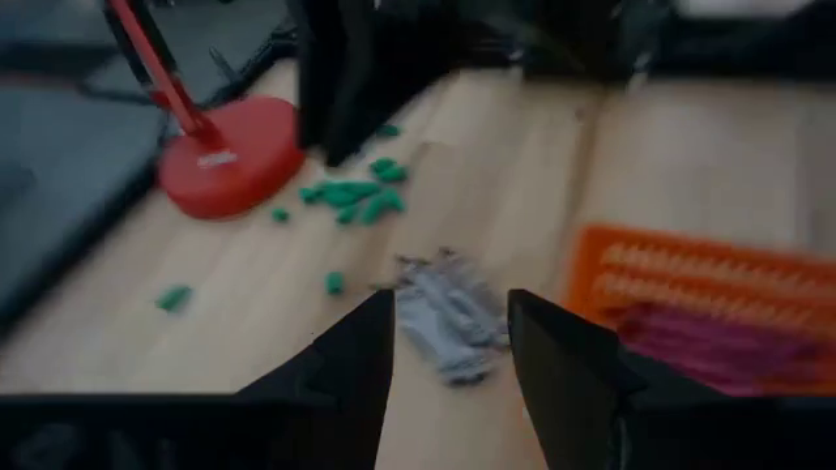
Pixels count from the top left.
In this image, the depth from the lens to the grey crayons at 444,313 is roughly 27.2 cm.
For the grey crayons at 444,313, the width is 6.2 cm.
